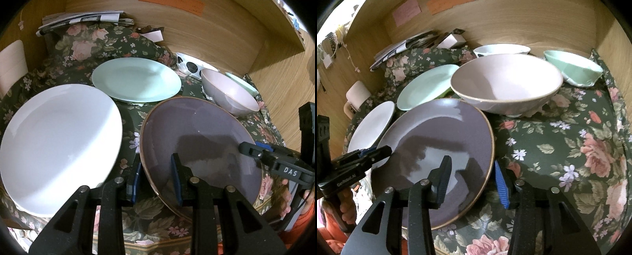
1. nearer the camera? the tablecloth at (563, 149) or the spot at (390, 49)
Reply in plain English.
For the tablecloth at (563, 149) versus the spot at (390, 49), closer to the camera is the tablecloth at (563, 149).
2. depth check: the spot at (490, 41) vs the spot at (461, 105), which is farther
Reply in plain English.
Out of the spot at (490, 41) and the spot at (461, 105), the one further from the camera is the spot at (490, 41).
3. The spot at (462, 125) — depth? Reply in plain English.
The spot at (462, 125) appears at a camera distance of 16.0 centimetres.
4. I'd like the distance from the camera to the spot at (450, 102). Reply in plain English.
The camera is separated from the spot at (450, 102) by 18.3 centimetres.
5. Depth to the spot at (547, 52), please. Reply in plain English.
The spot at (547, 52) appears at a camera distance of 19.7 centimetres.
